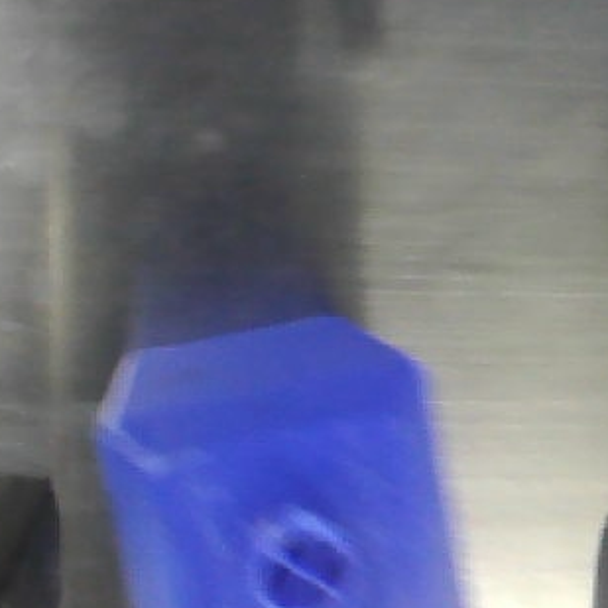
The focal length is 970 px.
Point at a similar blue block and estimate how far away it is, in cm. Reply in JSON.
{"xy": [266, 457], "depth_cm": 11.7}
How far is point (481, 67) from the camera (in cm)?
18.9
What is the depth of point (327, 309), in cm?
18.8
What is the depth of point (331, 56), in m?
0.18
